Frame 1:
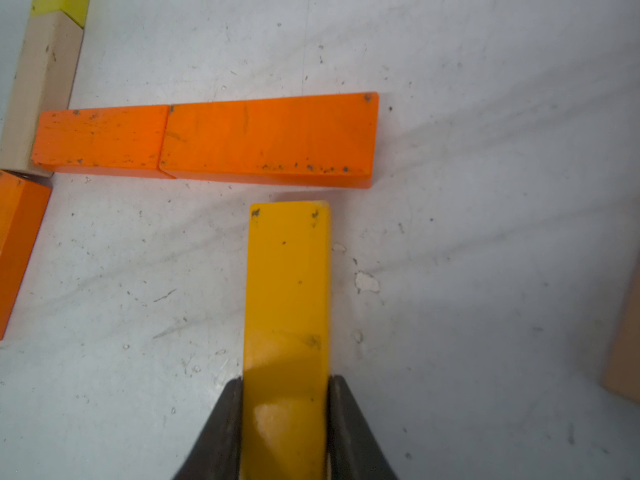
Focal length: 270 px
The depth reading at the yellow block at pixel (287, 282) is 8 centimetres.
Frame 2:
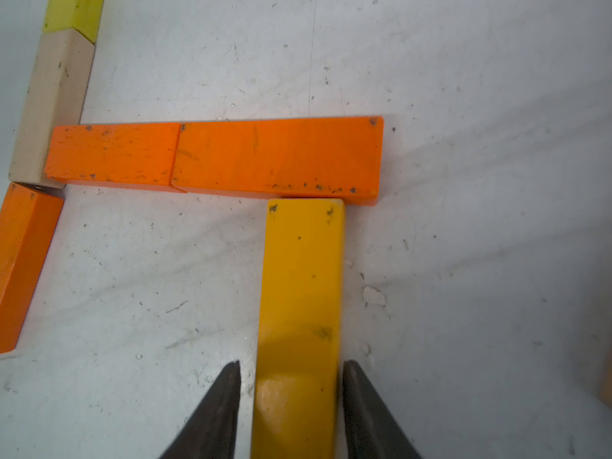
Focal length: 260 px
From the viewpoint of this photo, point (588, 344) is 8 centimetres away.
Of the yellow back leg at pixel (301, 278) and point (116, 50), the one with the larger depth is point (116, 50).
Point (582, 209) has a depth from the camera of 9 centimetres.
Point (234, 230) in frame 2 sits 11 centimetres from the camera.
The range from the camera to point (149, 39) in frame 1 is 13 centimetres.
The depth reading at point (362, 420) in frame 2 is 7 centimetres.
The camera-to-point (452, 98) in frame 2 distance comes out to 10 centimetres.
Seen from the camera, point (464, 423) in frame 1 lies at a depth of 9 centimetres.
